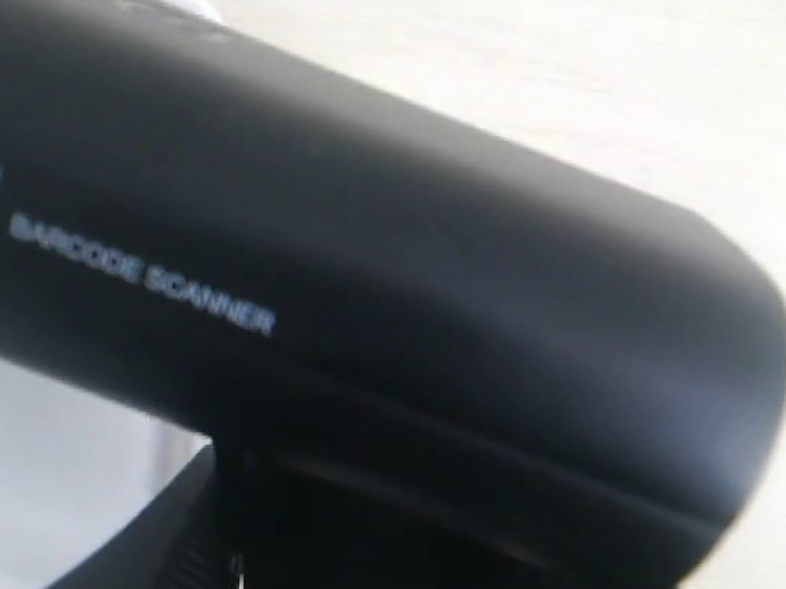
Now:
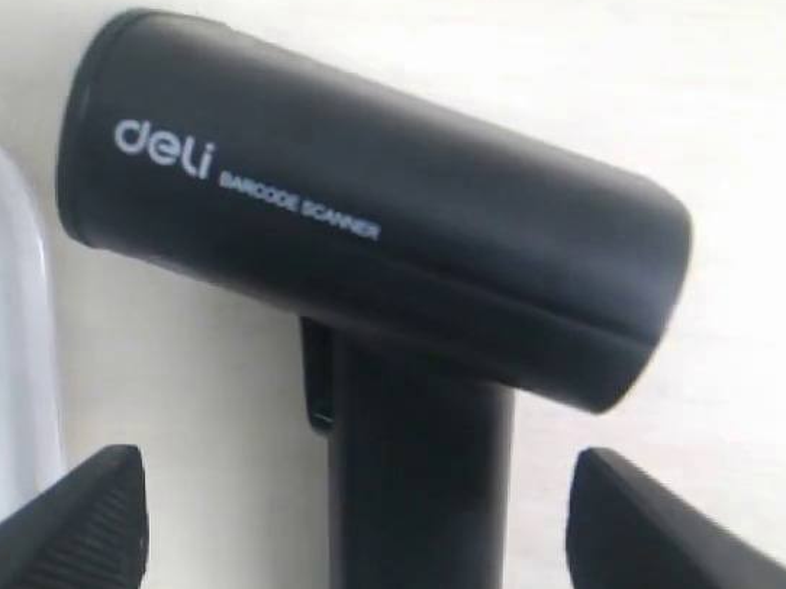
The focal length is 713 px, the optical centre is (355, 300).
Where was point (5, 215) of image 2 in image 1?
hidden
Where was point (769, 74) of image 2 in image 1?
out of view
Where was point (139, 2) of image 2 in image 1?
out of view
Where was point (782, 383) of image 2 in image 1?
out of view
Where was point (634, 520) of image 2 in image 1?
on the gripper
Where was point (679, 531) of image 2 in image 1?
on the gripper
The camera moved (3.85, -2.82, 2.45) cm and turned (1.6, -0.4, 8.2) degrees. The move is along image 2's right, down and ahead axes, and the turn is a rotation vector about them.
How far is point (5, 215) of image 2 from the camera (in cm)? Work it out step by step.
Match in image 1: hidden, so can't triangulate
Depth by eye ≈ 18.0 cm
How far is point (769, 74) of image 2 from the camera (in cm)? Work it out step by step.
Match in image 1: out of view, so can't triangulate
Depth by eye ≈ 15.3 cm
